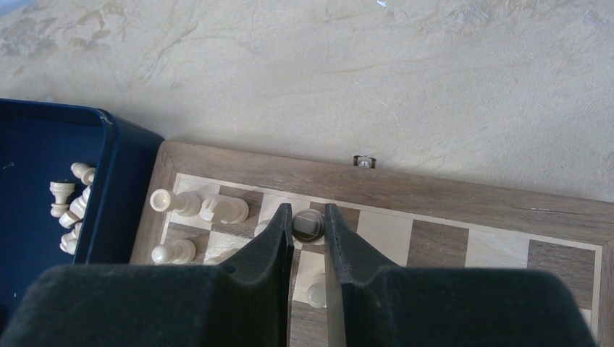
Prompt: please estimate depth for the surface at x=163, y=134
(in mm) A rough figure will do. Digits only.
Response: 249

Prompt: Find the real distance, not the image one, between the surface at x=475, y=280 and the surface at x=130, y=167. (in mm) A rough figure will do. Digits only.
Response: 220

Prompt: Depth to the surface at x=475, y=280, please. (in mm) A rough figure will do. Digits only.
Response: 33

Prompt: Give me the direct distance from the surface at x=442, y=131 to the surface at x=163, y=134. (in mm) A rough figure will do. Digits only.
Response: 209

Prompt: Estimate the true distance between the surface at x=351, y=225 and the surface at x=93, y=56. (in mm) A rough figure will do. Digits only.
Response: 272

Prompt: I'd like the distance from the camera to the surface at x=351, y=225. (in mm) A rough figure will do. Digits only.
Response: 186

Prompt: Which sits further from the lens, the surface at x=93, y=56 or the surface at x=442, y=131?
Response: surface at x=93, y=56

